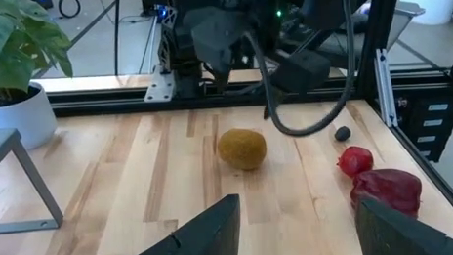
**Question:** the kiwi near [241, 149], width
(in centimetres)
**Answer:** Approximately 7.1 centimetres.

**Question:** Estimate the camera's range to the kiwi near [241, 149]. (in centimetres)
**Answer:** Approximately 45.0 centimetres.

